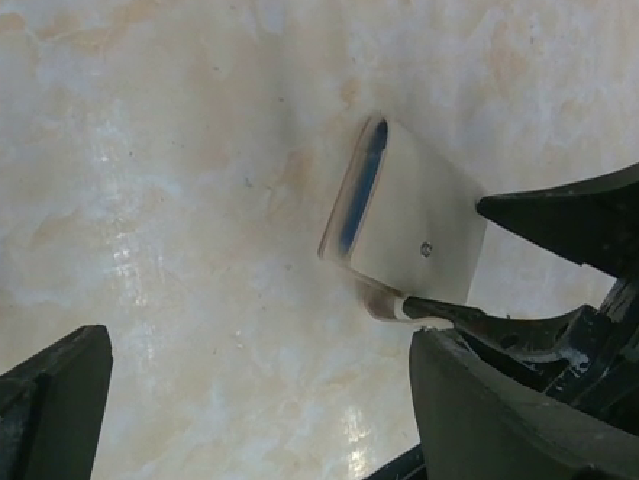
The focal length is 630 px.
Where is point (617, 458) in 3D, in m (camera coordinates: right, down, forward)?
(0.035, 0.026, 0.076)

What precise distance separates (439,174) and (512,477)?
0.267 metres

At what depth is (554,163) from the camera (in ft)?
1.435

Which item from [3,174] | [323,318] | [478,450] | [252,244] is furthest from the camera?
[323,318]

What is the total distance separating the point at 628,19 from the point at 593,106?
74 mm

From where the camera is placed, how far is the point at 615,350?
22.8cm

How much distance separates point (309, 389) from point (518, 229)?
5.67 inches

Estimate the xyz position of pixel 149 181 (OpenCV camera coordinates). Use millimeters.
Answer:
(-67, -23, 243)

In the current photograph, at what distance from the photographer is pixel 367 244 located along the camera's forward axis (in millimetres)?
307

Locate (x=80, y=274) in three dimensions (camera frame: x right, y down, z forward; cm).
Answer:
(-9.0, 1.3, 22.7)

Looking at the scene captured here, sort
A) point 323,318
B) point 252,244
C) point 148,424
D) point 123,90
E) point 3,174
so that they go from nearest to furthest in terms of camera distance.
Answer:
point 3,174 < point 123,90 < point 148,424 < point 252,244 < point 323,318

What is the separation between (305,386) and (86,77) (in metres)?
0.177

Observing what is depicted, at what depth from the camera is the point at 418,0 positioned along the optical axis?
331 millimetres

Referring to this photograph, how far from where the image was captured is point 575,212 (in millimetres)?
317

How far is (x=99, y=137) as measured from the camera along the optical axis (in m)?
0.227

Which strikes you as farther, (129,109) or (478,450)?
(129,109)

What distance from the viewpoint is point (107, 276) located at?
23.5 cm

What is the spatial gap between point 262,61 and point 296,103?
0.025 meters

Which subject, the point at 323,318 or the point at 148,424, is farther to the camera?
the point at 323,318

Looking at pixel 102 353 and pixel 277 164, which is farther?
pixel 277 164

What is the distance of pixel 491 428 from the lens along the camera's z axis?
98 mm

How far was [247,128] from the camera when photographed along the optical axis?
0.887ft

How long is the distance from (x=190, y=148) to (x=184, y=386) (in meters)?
0.101
